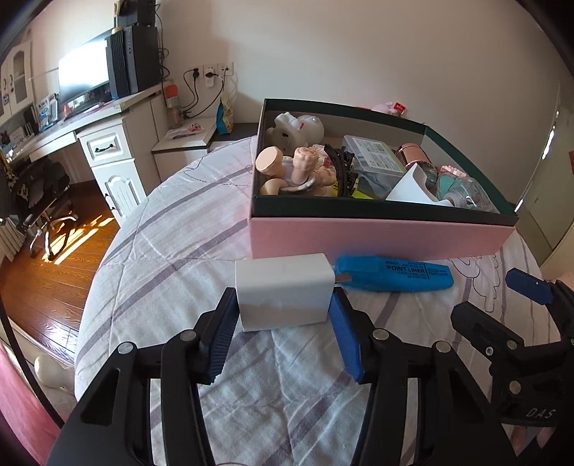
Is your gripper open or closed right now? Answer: It is partly open, with its fingers apart around a white object.
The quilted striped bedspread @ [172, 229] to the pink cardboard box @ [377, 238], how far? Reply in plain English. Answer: Around 0.154 m, point to point.
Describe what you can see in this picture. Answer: Your gripper is at a white block on a patterned bedspread, with a blue marker-like item and an open box of assorted items just beyond it, and a desk with a monitor in the background.
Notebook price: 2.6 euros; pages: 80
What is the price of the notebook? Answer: 2.6 euros
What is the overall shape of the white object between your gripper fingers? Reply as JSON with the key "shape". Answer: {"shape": "rectangular block"}
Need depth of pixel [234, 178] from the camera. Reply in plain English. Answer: The depth is 0.219 m.
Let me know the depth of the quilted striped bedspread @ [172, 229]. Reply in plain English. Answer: It's 0.165 m away.
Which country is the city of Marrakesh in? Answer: Morocco
